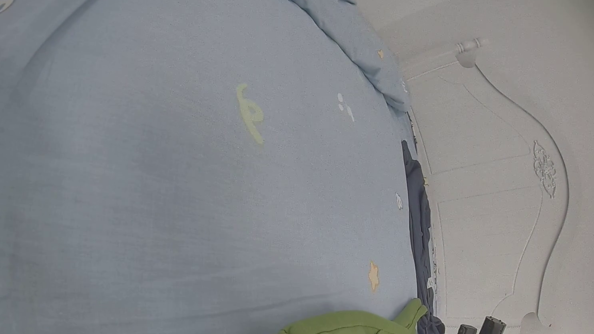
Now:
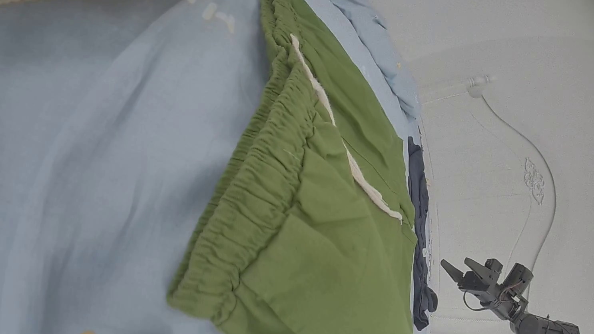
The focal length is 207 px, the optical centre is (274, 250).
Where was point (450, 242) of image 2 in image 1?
[455, 251]
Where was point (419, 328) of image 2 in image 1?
out of view
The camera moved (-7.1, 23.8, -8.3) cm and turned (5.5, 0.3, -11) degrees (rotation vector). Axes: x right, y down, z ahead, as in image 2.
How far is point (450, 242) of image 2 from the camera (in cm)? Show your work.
Same point in image 1: (455, 251)
Lens distortion: too large to triangulate
Depth ~ 76.9 cm
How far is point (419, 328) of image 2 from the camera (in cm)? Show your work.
Same point in image 1: out of view, so can't triangulate
Depth ~ 51.1 cm
